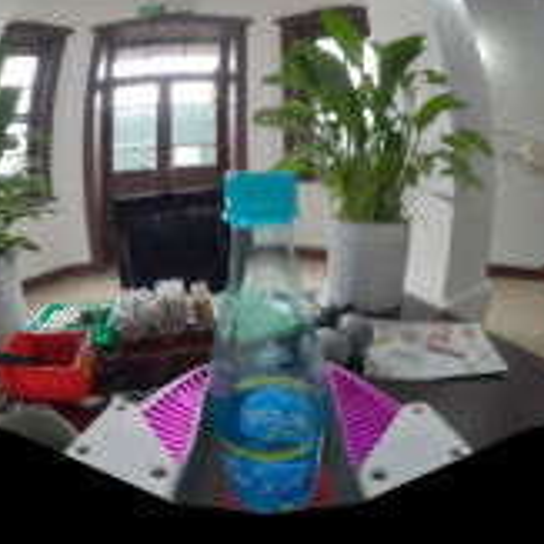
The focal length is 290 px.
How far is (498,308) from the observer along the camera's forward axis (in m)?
2.081

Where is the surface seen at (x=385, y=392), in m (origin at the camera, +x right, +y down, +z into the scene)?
(0.128, 0.139, 0.294)

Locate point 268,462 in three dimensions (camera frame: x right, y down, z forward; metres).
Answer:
(-0.001, 0.083, 0.107)

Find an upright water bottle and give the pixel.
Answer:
(265, 345)

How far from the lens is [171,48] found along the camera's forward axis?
313.6cm

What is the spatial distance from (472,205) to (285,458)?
1.279 m

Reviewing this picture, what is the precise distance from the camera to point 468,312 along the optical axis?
111.9 centimetres

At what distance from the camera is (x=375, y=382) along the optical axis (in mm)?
314

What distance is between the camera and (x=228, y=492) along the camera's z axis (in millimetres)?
189

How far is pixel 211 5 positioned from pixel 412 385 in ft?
15.965

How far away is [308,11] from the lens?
9.380 feet

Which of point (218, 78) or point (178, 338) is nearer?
point (178, 338)

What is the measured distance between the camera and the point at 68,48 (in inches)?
87.20

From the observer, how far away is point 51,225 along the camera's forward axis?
2.856 m

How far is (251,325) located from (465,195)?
1.227 metres

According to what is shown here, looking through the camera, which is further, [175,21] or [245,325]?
[175,21]

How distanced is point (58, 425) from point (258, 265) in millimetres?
195

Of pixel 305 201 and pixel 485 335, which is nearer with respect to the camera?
pixel 485 335
